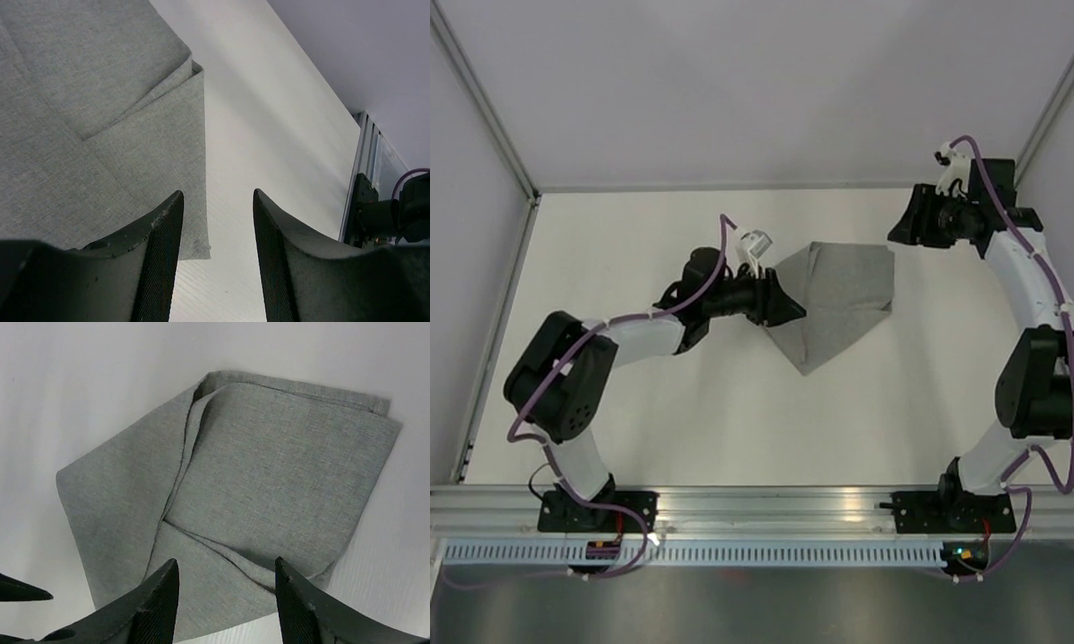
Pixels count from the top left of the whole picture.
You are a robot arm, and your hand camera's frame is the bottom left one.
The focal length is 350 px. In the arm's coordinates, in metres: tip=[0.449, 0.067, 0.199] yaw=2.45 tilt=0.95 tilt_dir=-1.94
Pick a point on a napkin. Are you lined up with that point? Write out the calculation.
Napkin: at (277, 487)
Going straight down, the gripper lands at: (309, 540)
Offset right in the image ≈ -0.030 m
Offset up in the image ≈ 0.049 m
Image right, in the arm's axes = (cos(yaw), sin(yaw)) = (cos(2.45), sin(2.45)) = (-0.770, 0.638)
Image up, in the arm's axes = (-sin(yaw), cos(yaw)) = (-0.638, -0.770)
Move = offset right × image right + offset up × image up = -0.030 × (-0.770, 0.638) + 0.049 × (-0.638, -0.770) = (-0.008, -0.057) m
Goal = tip + move = (0.449, 0.067) + (-0.008, -0.057) = (0.441, 0.010) m
Distance to move = √((-0.008)² + (-0.057)²) = 0.058 m
Lined up (within 0.02 m)? 0.058 ≥ 0.02, so no
